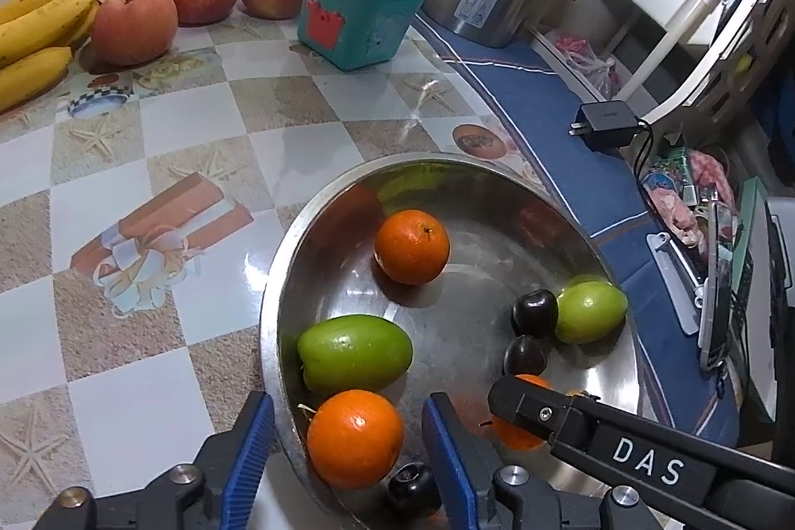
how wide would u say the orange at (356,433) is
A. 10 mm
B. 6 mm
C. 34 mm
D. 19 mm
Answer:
C
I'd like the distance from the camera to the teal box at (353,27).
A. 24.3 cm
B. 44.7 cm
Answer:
A
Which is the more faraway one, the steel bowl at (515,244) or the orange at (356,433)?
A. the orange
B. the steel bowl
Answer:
B
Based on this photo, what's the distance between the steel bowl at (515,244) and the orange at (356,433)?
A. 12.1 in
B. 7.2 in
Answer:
B
